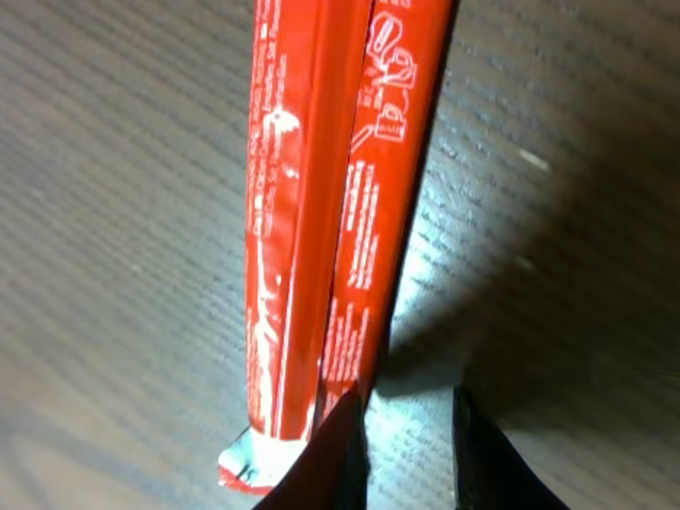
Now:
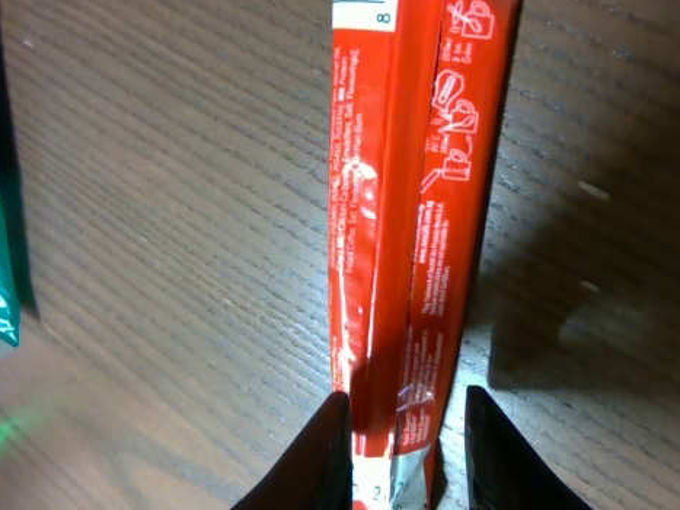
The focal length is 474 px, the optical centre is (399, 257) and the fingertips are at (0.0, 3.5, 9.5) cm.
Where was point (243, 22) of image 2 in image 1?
out of view
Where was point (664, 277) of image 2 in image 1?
[600, 256]
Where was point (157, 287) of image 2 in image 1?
[55, 250]
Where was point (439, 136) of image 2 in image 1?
[372, 88]
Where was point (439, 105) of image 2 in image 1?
[373, 53]
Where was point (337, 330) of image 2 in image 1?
[252, 300]
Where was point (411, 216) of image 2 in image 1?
[338, 177]
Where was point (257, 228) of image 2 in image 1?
[170, 186]
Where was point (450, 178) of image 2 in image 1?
[383, 137]
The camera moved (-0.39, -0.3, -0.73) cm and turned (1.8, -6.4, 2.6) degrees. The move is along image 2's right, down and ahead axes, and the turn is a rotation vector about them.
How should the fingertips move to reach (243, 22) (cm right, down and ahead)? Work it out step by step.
Same point in image 1: out of view, so can't triangulate
Estimated depth: about 9.6 cm
Right of the camera = (x - centre x) * depth / focal length = (243 - 399) * 9.6 / 474 = -3.2 cm
Down from the camera = (y - centre y) * depth / focal length = (22 - 257) * 9.6 / 474 = -4.8 cm
From the fingertips = (right, down, depth) - fingertips = (-3.2, -4.8, 9.6) - (0.0, 3.5, 9.5) = (-3.2, -8.3, 0.1) cm
Is that point where the fingertips would close? no
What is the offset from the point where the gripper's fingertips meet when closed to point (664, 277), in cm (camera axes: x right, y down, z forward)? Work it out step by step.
Same point in image 1: (600, 256)
Lens distortion: small
With the camera's turn undone = (600, 256) rotated by (-1.8, 6.4, -2.6) degrees = (666, 260)
Parallax in y = 260 - 277 = -17 px
Pixels from centre = 260 - 257 = 3 px
Depth = (focal length * move down - pixels from centre * move ahead) / parallax = (474 * (-0.3) - 3 * (-0.73)) / (-17) = (-142.2 - (-2.19)) / (-17) = -140.01 / (-17) = 8.2 cm
Right of the camera = (x - centre x) * depth / focal length = (664 - 399) * 8.2 / 474 = 4.6 cm
Down from the camera = (y - centre y) * depth / focal length = (277 - 257) * 8.2 / 474 = 0.3 cm
From the fingertips = (right, down, depth) - fingertips = (4.6, 0.3, 8.2) - (0.0, 3.5, 9.5) = (4.6, -3.2, -1.3) cm
Is that point where the fingertips would close? no
